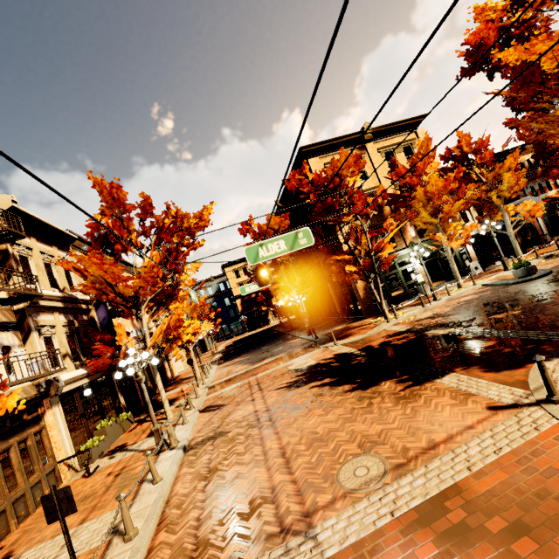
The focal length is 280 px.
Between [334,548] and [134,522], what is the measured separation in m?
4.72

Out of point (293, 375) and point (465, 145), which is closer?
point (293, 375)

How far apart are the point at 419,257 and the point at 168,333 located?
15550 millimetres

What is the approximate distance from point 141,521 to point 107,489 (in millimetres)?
3240

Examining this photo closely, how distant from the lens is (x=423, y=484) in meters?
4.45

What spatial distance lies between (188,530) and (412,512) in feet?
13.9

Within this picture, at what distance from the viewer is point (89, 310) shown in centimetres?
1593

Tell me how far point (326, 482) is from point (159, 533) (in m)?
3.58

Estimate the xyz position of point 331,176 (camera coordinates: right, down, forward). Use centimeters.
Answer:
(304, -601, 1636)

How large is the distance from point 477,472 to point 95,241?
50.4 ft

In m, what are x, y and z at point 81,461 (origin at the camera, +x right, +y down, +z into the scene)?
(-7.11, 6.54, 10.04)

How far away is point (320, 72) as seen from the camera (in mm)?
2203

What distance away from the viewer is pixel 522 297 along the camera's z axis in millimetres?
12242

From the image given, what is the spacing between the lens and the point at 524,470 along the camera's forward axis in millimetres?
4039

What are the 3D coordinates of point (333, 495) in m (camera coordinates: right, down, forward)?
(0.95, 3.82, 4.94)

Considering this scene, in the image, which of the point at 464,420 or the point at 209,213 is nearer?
the point at 464,420

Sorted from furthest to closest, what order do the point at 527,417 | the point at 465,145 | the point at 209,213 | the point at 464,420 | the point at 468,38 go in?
the point at 465,145 → the point at 209,213 → the point at 468,38 → the point at 464,420 → the point at 527,417

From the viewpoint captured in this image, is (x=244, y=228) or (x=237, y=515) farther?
(x=244, y=228)

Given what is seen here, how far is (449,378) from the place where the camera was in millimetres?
7512

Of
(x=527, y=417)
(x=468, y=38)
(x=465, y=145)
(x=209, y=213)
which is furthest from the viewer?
(x=465, y=145)

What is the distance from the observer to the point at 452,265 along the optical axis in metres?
18.9

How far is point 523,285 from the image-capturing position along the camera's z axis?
14211 mm

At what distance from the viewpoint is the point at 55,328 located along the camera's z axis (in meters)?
12.7
